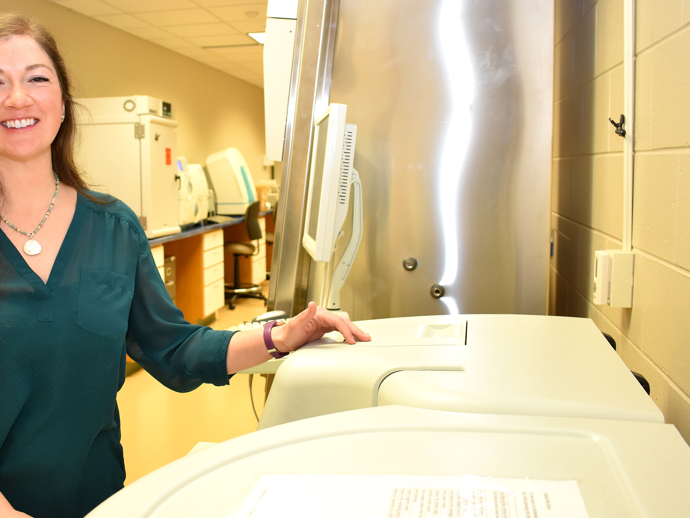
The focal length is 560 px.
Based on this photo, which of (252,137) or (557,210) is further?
(252,137)

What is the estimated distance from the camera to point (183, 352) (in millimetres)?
1083

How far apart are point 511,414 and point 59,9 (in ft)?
16.1

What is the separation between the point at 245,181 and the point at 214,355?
4.60 m

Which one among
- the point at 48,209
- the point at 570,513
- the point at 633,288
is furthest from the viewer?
the point at 633,288

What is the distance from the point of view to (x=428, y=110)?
5.61ft

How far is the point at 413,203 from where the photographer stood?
1748 millimetres

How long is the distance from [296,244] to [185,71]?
18.2 ft

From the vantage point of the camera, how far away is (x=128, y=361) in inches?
159

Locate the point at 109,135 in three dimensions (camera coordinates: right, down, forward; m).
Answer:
(-1.57, -0.82, 3.61)

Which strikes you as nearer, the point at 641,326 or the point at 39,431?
the point at 39,431

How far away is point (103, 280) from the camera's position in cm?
99

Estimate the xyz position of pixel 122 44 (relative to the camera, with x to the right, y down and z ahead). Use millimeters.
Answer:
(-2126, -2042, 5180)

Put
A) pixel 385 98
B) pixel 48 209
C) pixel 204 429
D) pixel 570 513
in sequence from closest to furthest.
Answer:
pixel 570 513, pixel 48 209, pixel 385 98, pixel 204 429

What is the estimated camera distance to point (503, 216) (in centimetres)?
168

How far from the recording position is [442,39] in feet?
5.48

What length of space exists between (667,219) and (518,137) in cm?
69

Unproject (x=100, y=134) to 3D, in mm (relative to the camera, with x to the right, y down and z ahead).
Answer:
(-1631, -831, 3619)

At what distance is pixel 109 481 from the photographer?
3.29 ft

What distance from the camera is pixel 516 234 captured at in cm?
168

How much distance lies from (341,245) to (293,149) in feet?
1.15

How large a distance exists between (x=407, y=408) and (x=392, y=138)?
1200 mm

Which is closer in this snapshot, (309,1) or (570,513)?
(570,513)
